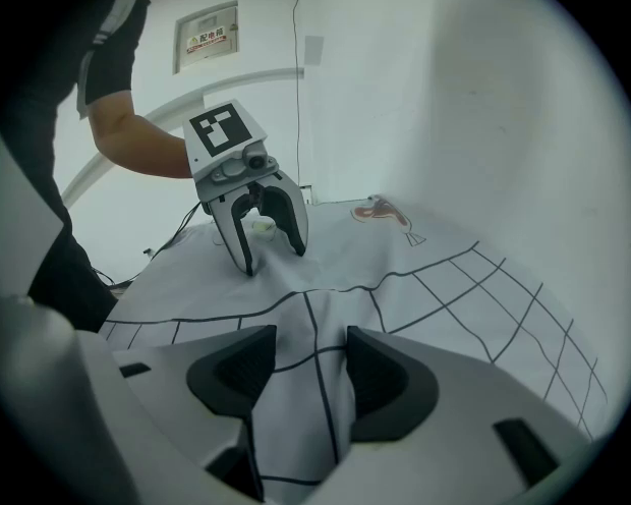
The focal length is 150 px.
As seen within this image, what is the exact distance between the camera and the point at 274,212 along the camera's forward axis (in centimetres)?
21.1

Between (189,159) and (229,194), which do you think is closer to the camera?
(189,159)

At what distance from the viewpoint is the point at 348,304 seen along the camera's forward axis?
133 millimetres

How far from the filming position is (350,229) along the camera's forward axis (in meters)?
0.247

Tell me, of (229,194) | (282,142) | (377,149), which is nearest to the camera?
(229,194)

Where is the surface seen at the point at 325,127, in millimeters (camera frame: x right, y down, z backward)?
(52, -671, -694)

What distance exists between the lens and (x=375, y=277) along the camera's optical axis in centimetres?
16.1

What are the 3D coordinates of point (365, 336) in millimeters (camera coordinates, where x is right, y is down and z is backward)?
(28, 47, -77)

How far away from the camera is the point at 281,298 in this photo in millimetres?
146

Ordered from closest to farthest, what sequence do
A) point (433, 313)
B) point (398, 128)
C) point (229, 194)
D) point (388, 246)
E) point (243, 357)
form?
point (243, 357), point (433, 313), point (229, 194), point (388, 246), point (398, 128)

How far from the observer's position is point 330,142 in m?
0.690

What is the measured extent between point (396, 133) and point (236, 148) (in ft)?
1.290

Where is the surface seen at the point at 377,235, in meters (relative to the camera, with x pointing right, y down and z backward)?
(0.095, -0.026, -0.228)

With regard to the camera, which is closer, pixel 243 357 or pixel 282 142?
pixel 243 357

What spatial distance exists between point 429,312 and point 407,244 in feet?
0.376

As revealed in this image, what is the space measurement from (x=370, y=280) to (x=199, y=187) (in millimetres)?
220

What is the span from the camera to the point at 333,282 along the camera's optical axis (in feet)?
0.531

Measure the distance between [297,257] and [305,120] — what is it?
3.501 feet

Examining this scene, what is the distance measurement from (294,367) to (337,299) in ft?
0.220

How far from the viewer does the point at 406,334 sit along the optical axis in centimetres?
10.6

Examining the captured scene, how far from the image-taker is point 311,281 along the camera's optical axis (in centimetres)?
16.5

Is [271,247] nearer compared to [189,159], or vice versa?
[189,159]

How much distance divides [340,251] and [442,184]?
0.861 ft
